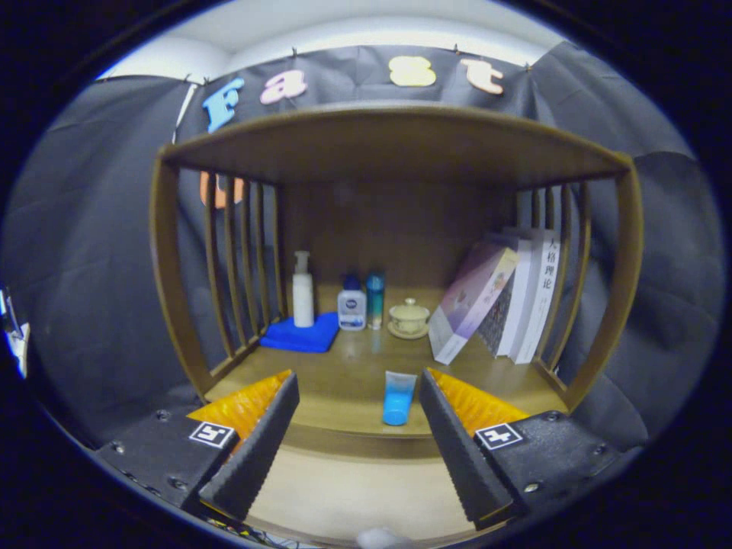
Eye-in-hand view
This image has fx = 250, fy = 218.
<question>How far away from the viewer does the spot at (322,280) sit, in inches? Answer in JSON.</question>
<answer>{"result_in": 21.8}</answer>
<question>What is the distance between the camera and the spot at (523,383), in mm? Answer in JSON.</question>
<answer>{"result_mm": 293}</answer>
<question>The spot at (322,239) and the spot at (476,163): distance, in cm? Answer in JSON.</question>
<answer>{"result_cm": 36.1}</answer>
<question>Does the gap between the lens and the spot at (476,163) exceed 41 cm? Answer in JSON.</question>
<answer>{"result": false}</answer>
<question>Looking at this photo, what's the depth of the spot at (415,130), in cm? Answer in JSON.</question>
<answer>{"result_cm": 21.0}</answer>
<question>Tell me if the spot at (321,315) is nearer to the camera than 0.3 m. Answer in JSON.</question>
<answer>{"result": false}</answer>
